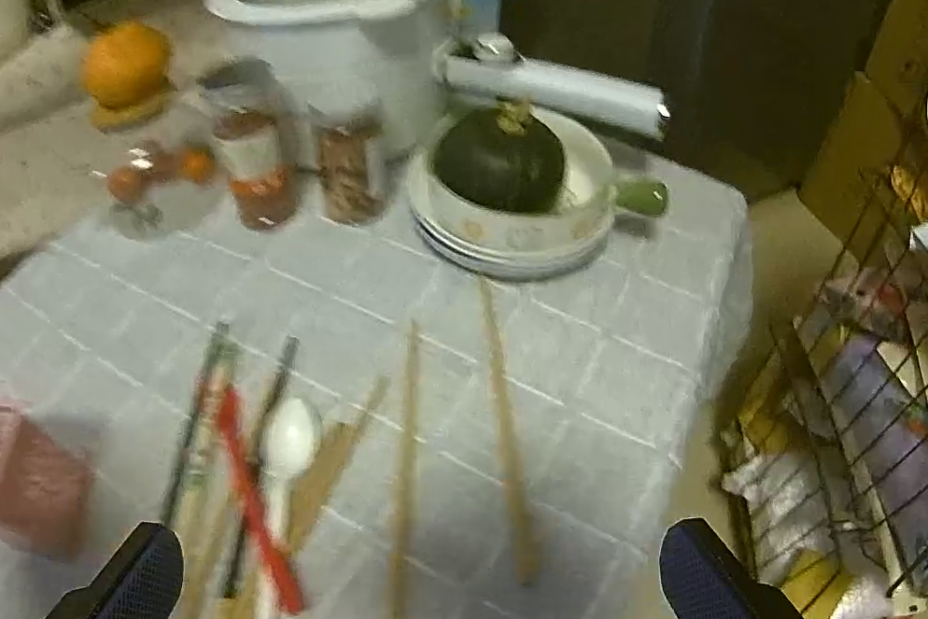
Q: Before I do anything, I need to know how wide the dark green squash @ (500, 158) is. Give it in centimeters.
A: 9.7cm
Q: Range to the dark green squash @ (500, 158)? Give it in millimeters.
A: 388mm
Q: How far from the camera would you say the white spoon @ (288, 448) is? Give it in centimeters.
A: 37.3cm
